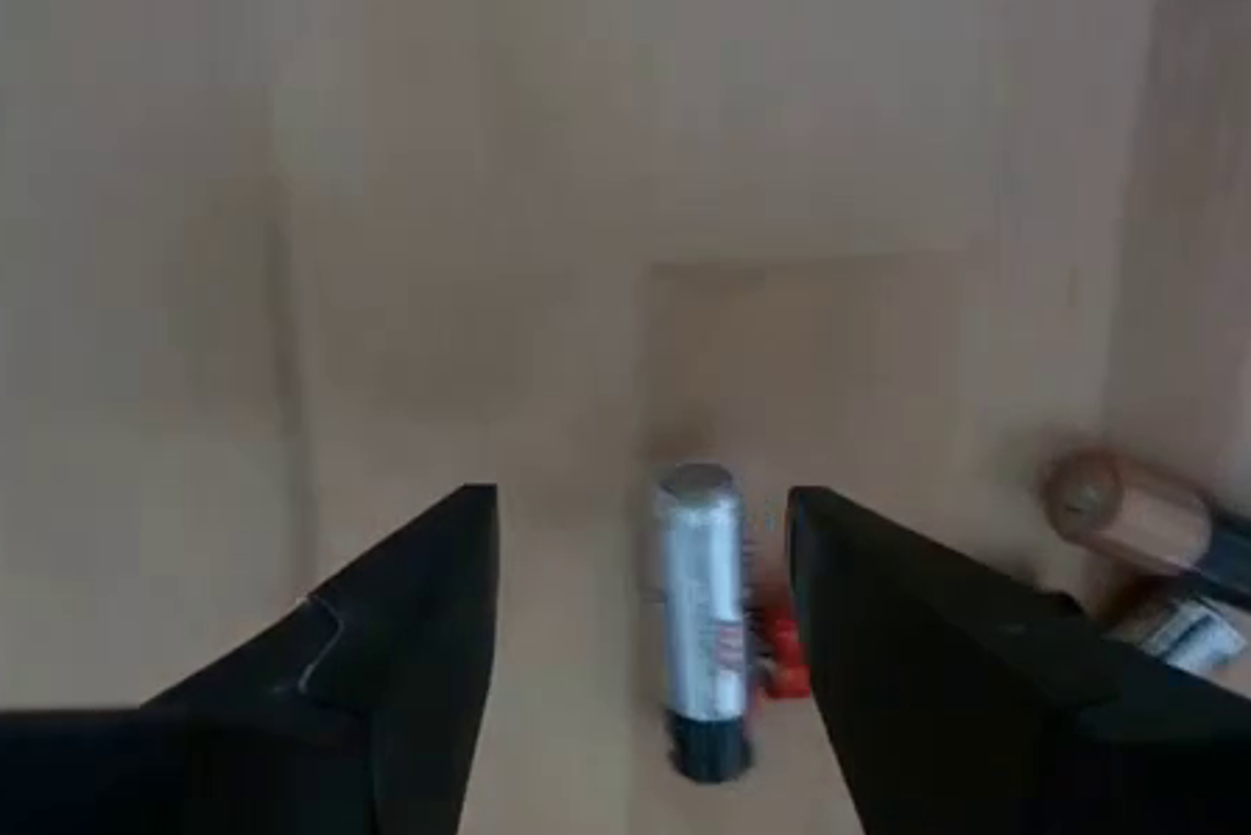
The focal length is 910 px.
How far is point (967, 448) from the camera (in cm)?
13.1
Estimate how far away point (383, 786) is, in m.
0.062
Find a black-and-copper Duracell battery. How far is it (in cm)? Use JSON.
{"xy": [1121, 512], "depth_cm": 12.7}
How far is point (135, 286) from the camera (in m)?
0.112
